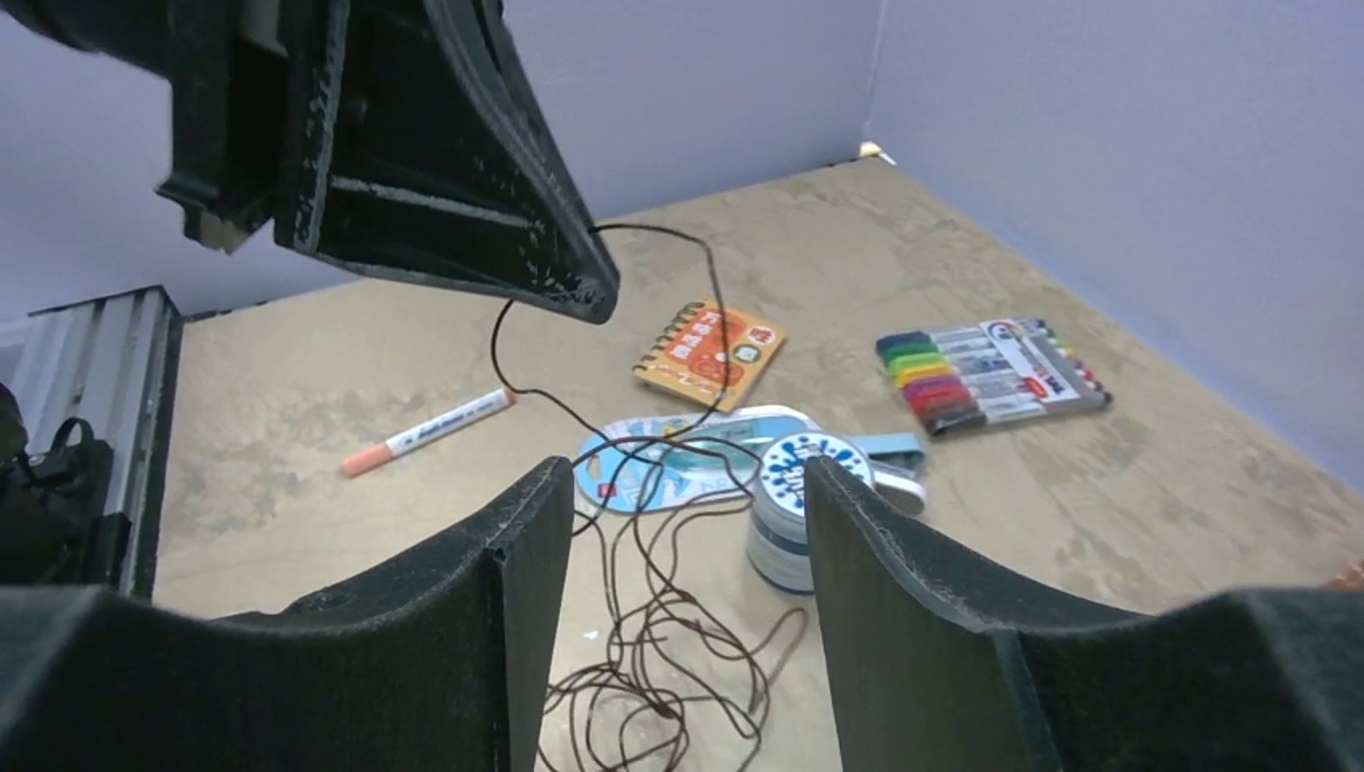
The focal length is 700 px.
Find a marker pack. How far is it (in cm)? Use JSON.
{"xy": [991, 373], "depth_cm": 50.8}
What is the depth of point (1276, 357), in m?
0.47
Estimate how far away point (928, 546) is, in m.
0.09
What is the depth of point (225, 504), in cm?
45.0
